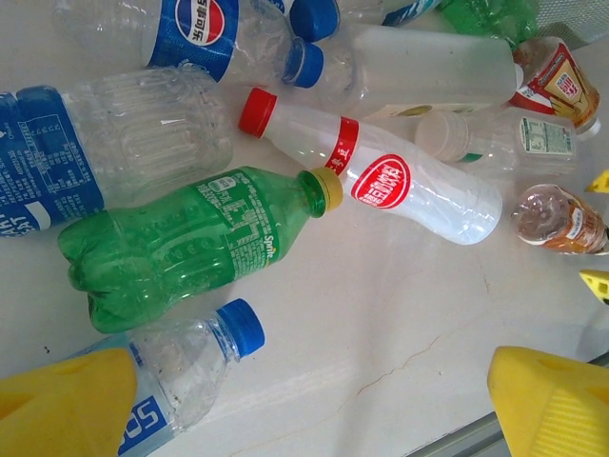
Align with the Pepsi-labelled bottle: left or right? Left.
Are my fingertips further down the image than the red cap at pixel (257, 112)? Yes.
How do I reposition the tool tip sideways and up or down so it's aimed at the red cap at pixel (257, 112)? 3.4 cm left / 3.4 cm up.
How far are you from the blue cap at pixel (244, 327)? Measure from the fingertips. 12.1 cm.
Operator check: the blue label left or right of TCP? Left.
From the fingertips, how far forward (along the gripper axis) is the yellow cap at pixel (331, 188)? 15.7 cm.
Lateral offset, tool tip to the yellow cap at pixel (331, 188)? 1.4 cm right.
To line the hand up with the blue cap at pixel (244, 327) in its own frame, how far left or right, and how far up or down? 3.6 cm left / 6.8 cm down.
